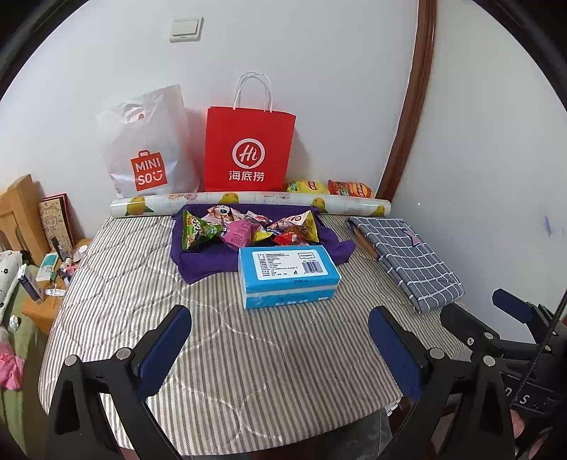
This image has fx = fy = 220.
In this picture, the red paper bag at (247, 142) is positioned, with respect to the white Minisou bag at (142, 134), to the right.
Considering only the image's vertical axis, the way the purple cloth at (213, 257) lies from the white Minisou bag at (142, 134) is down.
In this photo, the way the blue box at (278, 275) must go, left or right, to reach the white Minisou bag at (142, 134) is left.
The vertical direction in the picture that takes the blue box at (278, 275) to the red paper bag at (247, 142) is up.
